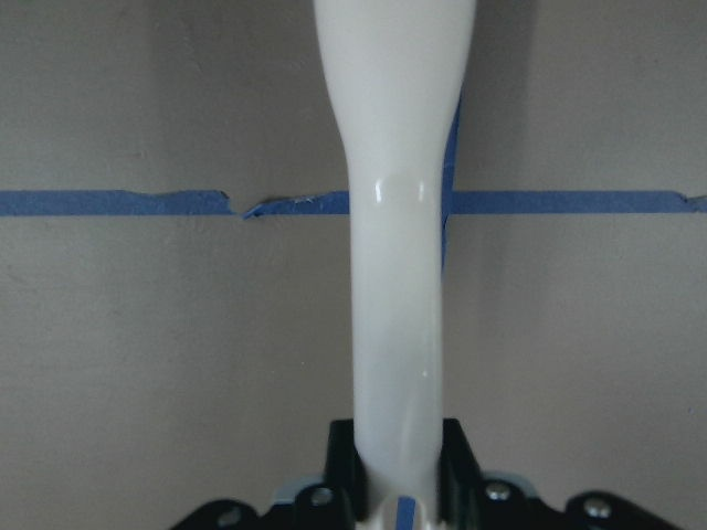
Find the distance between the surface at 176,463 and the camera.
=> Maybe 25.0 cm.
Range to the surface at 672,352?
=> Somewhere near 25.0 cm.
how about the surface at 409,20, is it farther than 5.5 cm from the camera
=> Yes
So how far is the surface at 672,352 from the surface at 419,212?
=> roughly 18.7 cm
